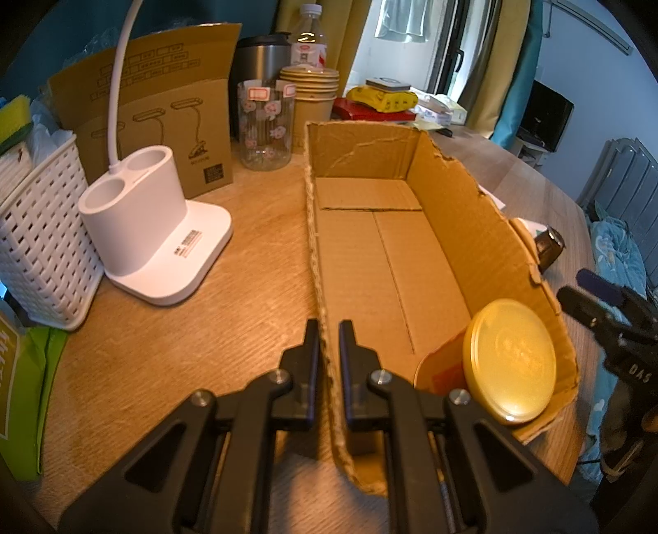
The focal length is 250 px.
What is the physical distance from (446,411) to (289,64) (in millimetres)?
396

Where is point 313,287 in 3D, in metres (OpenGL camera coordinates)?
(-0.009, -0.017, -0.176)

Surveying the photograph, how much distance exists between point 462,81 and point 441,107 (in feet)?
2.304

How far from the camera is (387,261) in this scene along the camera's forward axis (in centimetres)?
19.3

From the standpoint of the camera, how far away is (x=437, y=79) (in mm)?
838

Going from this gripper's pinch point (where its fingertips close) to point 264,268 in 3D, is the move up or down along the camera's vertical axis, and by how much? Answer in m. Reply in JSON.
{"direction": "up", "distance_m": 0.031}

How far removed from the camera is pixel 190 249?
0.169 meters

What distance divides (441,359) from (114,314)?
0.215 meters

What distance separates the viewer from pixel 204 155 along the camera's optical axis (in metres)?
0.210

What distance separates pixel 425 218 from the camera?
0.231 metres

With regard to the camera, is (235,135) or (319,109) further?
(235,135)

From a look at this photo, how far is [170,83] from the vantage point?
135mm

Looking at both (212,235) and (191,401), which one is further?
(212,235)

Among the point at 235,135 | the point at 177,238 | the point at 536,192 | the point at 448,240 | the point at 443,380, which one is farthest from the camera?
the point at 536,192

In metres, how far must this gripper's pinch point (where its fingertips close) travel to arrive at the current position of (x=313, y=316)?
0.030

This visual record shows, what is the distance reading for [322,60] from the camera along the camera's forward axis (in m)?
0.282

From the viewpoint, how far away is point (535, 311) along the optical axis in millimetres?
106

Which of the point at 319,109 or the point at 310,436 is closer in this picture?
the point at 310,436

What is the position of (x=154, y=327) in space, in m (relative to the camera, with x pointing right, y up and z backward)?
(-0.116, -0.043, -0.137)

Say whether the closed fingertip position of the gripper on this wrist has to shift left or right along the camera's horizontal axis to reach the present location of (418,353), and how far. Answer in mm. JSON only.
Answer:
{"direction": "right", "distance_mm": 59}

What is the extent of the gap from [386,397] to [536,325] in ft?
0.272

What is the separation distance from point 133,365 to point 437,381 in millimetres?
179

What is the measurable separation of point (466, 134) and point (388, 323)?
61.3cm

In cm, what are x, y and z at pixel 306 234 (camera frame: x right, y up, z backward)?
(-1.7, 2.4, -21.0)

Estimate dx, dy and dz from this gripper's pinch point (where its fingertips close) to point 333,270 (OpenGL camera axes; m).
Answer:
(0.006, 0.029, -0.054)

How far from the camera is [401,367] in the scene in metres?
0.140

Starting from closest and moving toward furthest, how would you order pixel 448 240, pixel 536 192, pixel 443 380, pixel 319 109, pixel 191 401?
pixel 191 401
pixel 443 380
pixel 448 240
pixel 319 109
pixel 536 192
